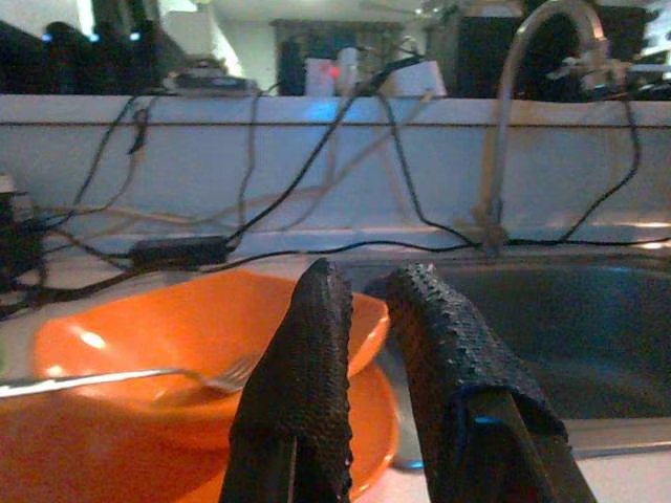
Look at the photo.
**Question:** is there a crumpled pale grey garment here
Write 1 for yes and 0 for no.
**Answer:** 0

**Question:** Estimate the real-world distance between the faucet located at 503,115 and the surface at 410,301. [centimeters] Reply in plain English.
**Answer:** Close to 60.9 centimeters.

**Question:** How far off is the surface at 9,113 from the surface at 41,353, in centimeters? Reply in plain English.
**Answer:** They're about 53.0 centimeters apart.

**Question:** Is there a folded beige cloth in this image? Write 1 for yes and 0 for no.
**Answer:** 0

